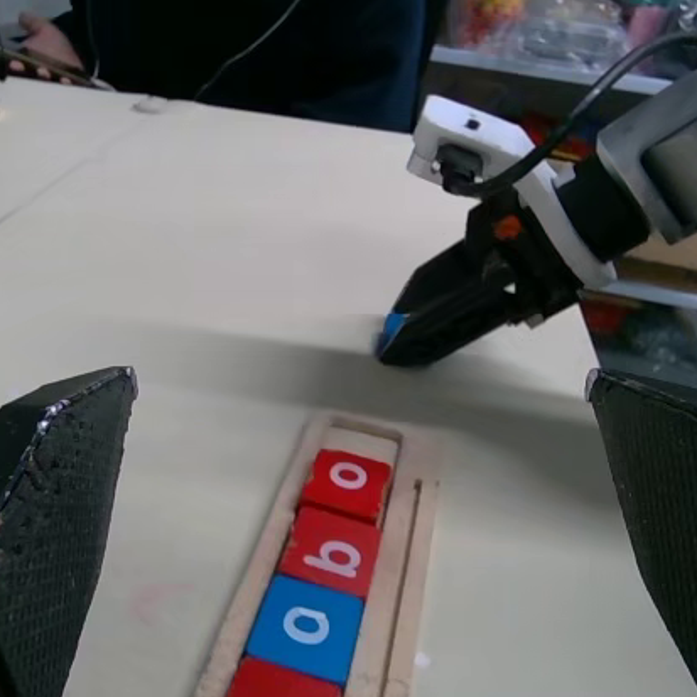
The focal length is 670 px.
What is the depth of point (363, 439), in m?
0.301
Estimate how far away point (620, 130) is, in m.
0.302
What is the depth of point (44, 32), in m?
0.938
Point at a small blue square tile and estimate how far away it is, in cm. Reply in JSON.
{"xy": [307, 623], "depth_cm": 21.3}
